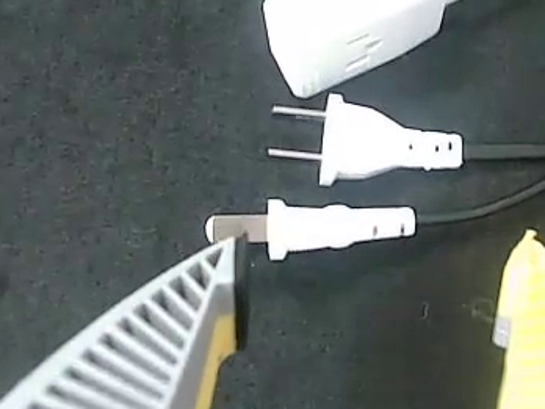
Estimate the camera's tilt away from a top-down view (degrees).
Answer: 18 degrees
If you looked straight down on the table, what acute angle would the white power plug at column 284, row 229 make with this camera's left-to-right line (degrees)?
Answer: 1 degree
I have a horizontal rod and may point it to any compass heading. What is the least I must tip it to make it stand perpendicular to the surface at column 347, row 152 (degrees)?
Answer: 69 degrees
